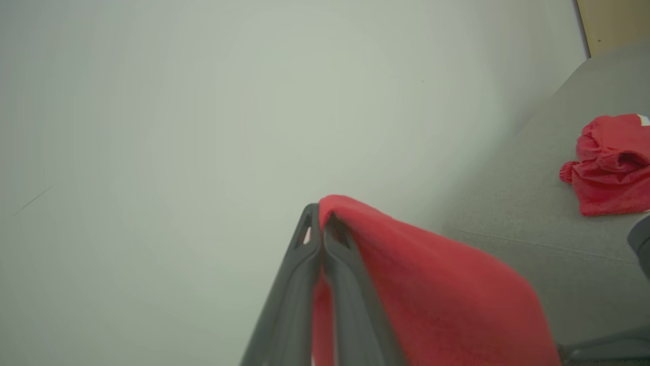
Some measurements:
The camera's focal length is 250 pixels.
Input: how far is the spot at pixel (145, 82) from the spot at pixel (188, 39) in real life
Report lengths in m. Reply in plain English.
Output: Approximately 0.128 m.
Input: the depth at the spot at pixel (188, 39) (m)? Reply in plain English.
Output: The depth is 0.521 m.
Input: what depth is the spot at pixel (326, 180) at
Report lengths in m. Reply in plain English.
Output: Roughly 0.671 m.
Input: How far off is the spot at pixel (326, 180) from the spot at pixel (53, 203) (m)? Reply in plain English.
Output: Around 0.549 m.
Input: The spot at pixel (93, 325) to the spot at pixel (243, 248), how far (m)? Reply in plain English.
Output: roughly 0.306 m
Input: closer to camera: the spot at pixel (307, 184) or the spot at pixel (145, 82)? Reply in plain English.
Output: The spot at pixel (145, 82), it seems.
